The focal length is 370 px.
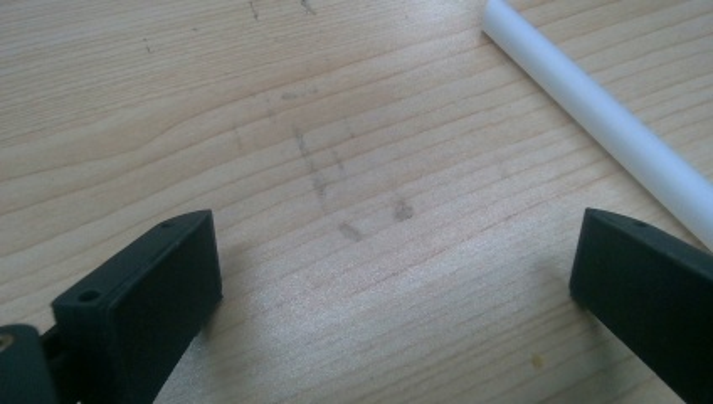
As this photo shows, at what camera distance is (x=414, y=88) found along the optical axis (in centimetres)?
12.9

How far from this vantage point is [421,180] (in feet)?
0.372

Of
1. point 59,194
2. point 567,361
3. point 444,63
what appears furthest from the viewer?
point 444,63

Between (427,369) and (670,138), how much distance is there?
0.111 metres

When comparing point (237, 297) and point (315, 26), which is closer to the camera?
point (237, 297)

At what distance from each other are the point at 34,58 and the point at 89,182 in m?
0.065

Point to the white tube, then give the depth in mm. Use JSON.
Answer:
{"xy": [606, 118], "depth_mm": 114}

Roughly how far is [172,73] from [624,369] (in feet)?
0.548

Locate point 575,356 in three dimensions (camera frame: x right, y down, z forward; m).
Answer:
(0.057, 0.040, 0.092)

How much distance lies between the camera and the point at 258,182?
11.3cm

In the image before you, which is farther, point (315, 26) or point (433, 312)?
point (315, 26)

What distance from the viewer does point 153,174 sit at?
0.115 m

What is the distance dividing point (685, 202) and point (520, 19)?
7.9 centimetres

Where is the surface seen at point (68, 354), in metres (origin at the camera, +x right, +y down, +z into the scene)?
(-0.041, 0.022, 0.052)

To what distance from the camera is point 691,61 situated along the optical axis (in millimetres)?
135

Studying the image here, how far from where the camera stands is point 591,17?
0.476 ft

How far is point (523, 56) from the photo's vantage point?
0.128m

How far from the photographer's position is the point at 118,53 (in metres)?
0.137
